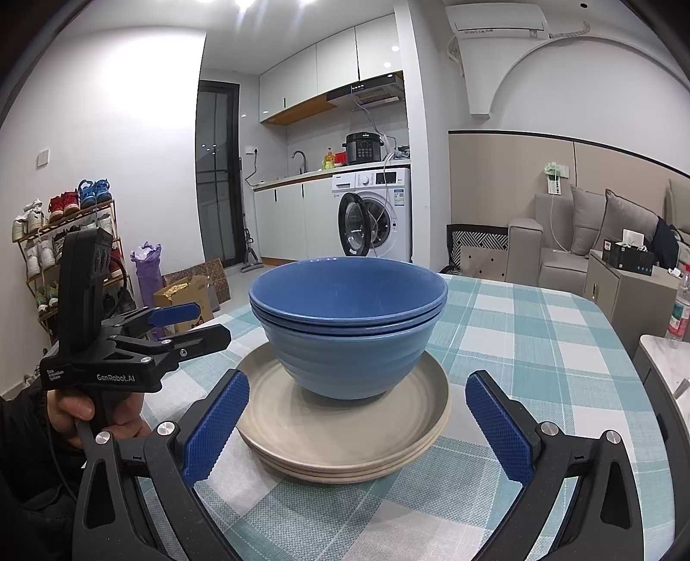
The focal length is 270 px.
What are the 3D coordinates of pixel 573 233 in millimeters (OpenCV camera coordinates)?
(1478, -445, 1315)

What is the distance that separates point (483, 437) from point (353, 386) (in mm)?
123

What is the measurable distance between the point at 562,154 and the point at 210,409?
2.25 metres

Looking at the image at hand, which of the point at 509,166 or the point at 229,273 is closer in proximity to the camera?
the point at 509,166

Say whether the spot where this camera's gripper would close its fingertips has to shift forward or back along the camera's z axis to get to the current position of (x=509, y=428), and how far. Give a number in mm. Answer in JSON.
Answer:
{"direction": "back", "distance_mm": 61}

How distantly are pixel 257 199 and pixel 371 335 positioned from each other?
2.87m

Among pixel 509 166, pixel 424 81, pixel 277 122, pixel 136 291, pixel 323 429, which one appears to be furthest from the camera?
pixel 277 122

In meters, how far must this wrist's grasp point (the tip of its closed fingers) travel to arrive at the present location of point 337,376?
0.05

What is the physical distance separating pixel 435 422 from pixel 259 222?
2.90 m

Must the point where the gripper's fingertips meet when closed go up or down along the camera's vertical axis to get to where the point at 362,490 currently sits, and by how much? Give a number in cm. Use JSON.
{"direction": "down", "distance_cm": 9.9}

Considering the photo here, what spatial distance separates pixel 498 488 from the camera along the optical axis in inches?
5.27

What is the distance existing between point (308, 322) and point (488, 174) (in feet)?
6.89

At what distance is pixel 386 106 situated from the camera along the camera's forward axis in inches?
76.79

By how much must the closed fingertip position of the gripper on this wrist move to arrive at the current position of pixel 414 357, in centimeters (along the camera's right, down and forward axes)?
(4.1, 0.7, 6.0)

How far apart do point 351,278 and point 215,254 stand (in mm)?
2609

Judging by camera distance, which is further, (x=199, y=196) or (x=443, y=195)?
(x=199, y=196)

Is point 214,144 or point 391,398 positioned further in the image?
point 214,144

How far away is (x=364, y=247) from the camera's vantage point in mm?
1632

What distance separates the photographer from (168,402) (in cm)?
22.6

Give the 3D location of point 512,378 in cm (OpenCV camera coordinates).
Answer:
(17.3, 8.9, 24.9)

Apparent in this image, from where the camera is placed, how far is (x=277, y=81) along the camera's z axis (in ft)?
6.67

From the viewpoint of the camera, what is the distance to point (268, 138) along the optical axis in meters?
2.52

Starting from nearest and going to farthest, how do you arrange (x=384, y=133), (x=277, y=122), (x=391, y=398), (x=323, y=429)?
(x=323, y=429) < (x=391, y=398) < (x=384, y=133) < (x=277, y=122)

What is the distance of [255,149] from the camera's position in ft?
7.97

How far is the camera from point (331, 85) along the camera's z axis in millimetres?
1763

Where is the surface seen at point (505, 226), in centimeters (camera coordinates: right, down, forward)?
(114.5, -56.0, 176.3)

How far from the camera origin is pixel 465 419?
20.8cm
